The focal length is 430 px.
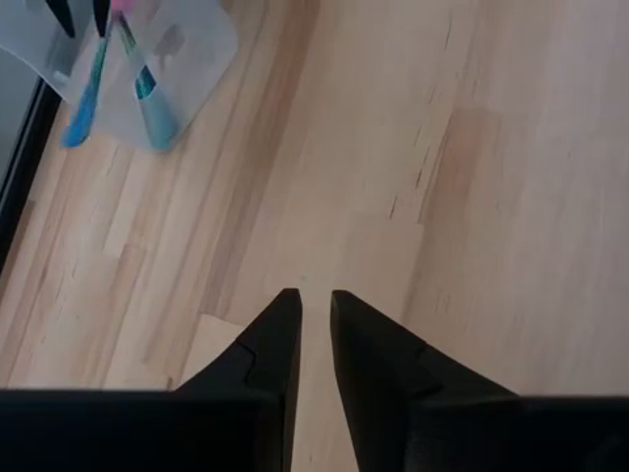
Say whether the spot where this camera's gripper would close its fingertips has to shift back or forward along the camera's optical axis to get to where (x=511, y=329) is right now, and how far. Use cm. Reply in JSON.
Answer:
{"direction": "forward", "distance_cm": 11.7}

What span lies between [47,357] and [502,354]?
1.153 ft

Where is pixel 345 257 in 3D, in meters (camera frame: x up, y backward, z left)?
(-0.014, -0.269, -0.019)

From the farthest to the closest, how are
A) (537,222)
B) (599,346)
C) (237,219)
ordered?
(237,219)
(537,222)
(599,346)

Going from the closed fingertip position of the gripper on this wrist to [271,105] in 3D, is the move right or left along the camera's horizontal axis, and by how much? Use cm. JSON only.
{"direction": "left", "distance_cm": 3.4}

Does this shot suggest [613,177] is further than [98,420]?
Yes

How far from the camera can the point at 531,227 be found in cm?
23.5

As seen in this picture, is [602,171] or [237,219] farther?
[237,219]

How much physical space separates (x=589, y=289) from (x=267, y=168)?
0.205 m

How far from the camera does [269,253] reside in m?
0.290

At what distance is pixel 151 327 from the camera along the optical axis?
313mm

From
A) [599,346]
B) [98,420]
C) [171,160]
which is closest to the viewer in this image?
[98,420]

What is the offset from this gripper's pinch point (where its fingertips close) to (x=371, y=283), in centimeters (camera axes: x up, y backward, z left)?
(-0.9, -15.0, -3.2)

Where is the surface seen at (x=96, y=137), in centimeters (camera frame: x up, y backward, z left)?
(9.4, -38.7, 20.7)

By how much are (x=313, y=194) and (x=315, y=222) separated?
0.064 feet

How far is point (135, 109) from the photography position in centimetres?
37.2

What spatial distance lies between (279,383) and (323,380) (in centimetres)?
20.6

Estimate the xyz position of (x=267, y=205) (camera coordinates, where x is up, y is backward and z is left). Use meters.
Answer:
(0.022, -0.299, 0.033)

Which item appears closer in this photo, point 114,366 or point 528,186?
point 528,186

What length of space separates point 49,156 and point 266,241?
27.6cm

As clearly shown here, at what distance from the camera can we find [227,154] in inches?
12.72

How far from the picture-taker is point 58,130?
41.2 cm

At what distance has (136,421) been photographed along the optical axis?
0.033m

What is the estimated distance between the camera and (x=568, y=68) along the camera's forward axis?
24.6cm

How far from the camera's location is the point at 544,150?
0.792 feet

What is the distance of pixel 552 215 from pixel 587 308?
50 mm

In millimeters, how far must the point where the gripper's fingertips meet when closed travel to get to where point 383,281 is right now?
152
